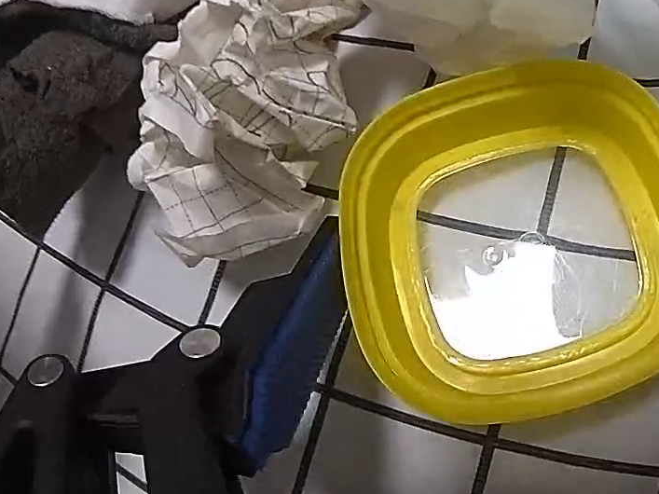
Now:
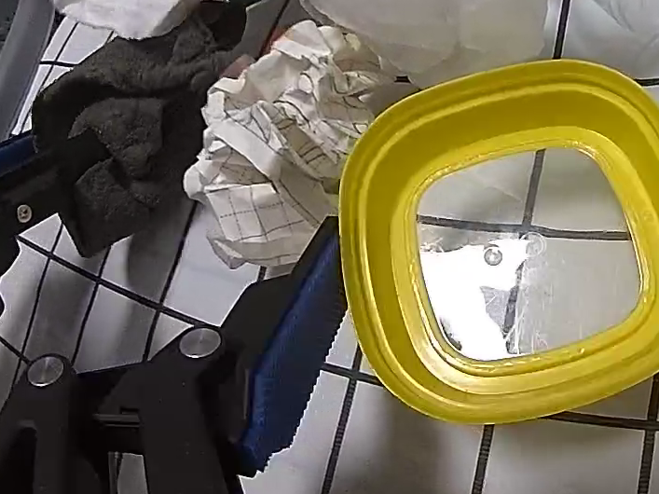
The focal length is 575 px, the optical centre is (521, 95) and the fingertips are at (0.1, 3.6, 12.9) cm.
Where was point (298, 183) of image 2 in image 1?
[244, 156]
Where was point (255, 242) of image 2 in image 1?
[209, 234]
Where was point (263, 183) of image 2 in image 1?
[201, 163]
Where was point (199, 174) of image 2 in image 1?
[143, 161]
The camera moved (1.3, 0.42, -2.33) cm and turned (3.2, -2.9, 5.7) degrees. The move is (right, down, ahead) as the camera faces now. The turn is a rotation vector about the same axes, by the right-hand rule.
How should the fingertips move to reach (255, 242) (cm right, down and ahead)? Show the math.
Match in image 1: (209, 234)
Lens distortion: noticeable, but triangulation still works here
Without the rotation = (209, 234) rotated by (-3.2, 2.9, -5.7) degrees = (258, 293)
Shift in y = 293 - 242 = 51 px
Pixels from centre = 293 - 95 = 198 px
Depth = (focal length * move down - pixels from centre * move ahead) / shift = (575 * 0.42 - 198 * (-2.33)) / 51 = (241.5 - (-461.34)) / 51 = 702.84 / 51 = 13.8 cm
Right of the camera ≈ -7.1 cm
Down from the camera ≈ 3.9 cm
From the fingertips = (right, down, depth) - fingertips = (-7.1, 3.9, 13.8) - (0.1, 3.6, 12.9) = (-7.2, 0.3, 0.9) cm
Between the fingers? no
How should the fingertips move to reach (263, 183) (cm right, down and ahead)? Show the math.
Match in image 1: (201, 163)
Lens distortion: noticeable, but triangulation still works here
Without the rotation = (201, 163) rotated by (-3.2, 2.9, -5.7) degrees = (245, 223)
Shift in y = 223 - 183 = 40 px
Pixels from centre = 223 - 95 = 128 px
Depth = (focal length * move down - pixels from centre * move ahead) / shift = (575 * 0.42 - 128 * (-2.33)) / 40 = (241.5 - (-298.24)) / 40 = 539.74 / 40 = 13.5 cm
Right of the camera ≈ -6.6 cm
Down from the camera ≈ 2.2 cm
From the fingertips = (right, down, depth) - fingertips = (-6.6, 2.2, 13.5) - (0.1, 3.6, 12.9) = (-6.7, -1.4, 0.6) cm
Between the fingers? no
